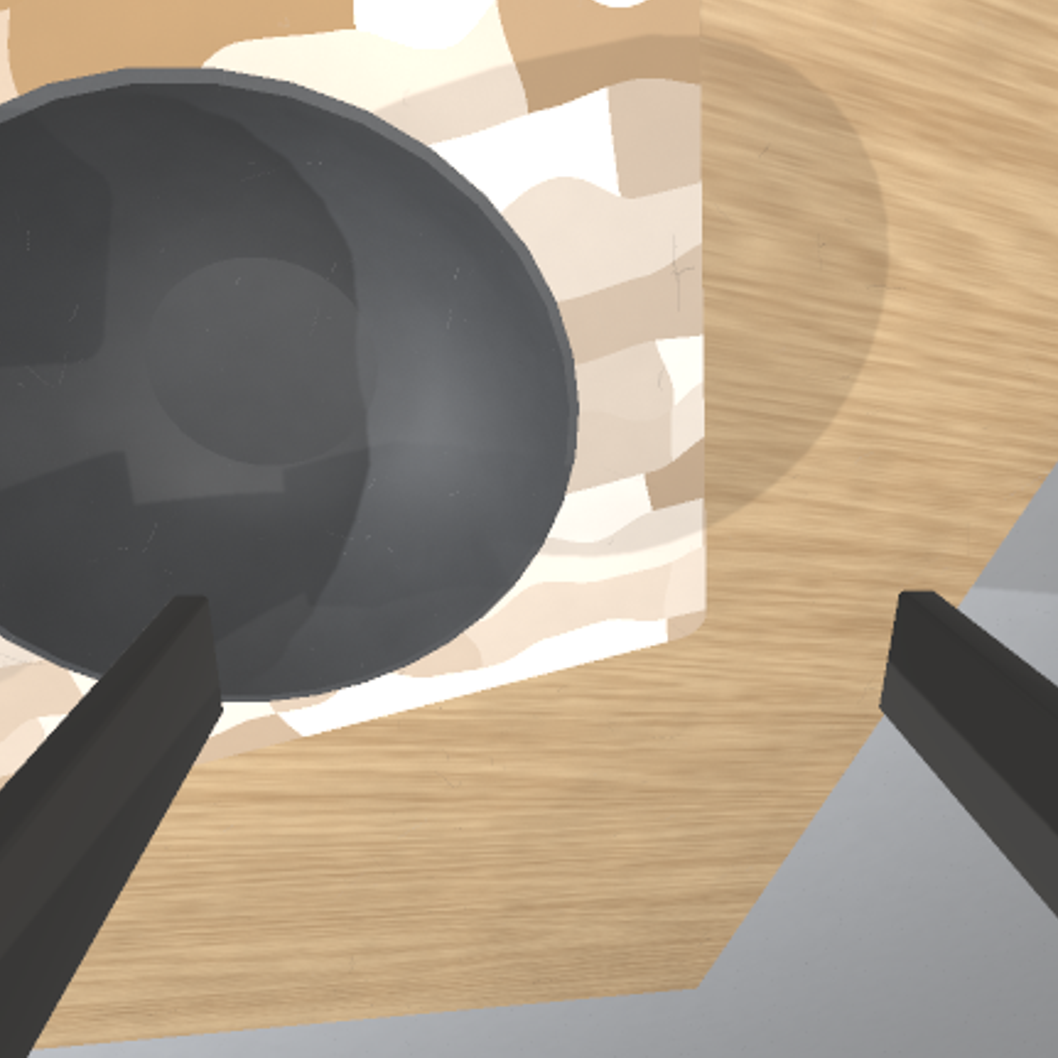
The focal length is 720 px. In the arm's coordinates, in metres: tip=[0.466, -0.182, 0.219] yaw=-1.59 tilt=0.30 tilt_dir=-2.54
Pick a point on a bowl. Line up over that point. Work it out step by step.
Bowl: at (204, 379)
Where the gripper would land: (439, 330)
Error right in the picture ≈ -0.083 m
Error up in the picture ≈ -0.017 m
Picture right, in the arm's axes = (cos(yaw), sin(yaw)) = (cos(-1.59), sin(-1.59)) = (-0.019, -1.000)
Picture up, in the arm's axes = (-sin(yaw), cos(yaw)) = (1.000, -0.019)
Move = error right × picture right + error up × picture up = -0.083 × (-0.019, -1.000) + (-0.017) × (1.000, -0.019) = (-0.015, 0.083) m
New position = tip + move = (0.466, -0.182) + (-0.015, 0.083) = (0.451, -0.099) m
Distance to move = √((-0.015)² + 0.083²) = 0.084 m
Lined up to begin with (within 0.02 m)? 0.084 ≥ 0.02, so no
